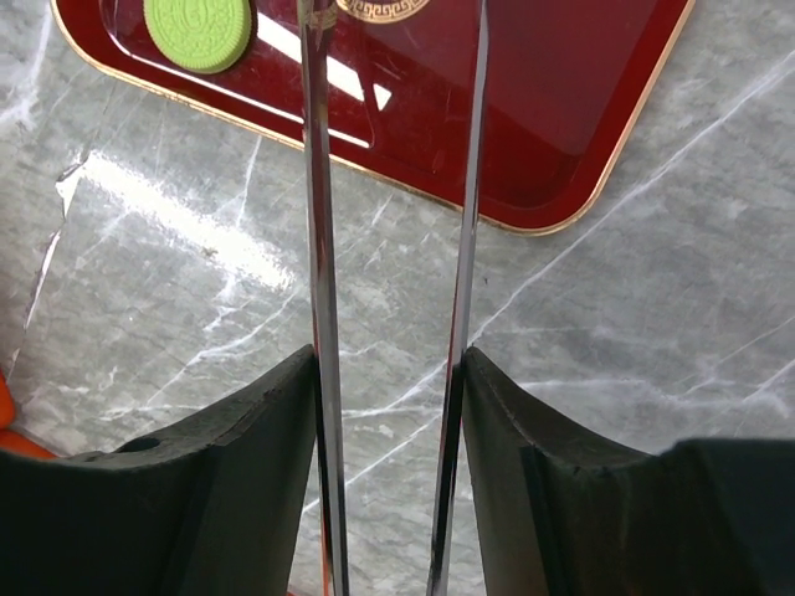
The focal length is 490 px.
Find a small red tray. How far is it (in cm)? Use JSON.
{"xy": [575, 65], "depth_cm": 20.1}
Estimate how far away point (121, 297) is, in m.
0.255
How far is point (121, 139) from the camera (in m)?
0.231
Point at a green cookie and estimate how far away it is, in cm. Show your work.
Location: (203, 36)
Opposite edges: (152, 37), (249, 37)
Size in pixels = 249 - 152 = 97 px
Real size ≈ 4.2 cm
Depth = focal length × real size / size in pixels = 490 × 4.2 / 97 = 21.2 cm
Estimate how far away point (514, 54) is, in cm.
20.2
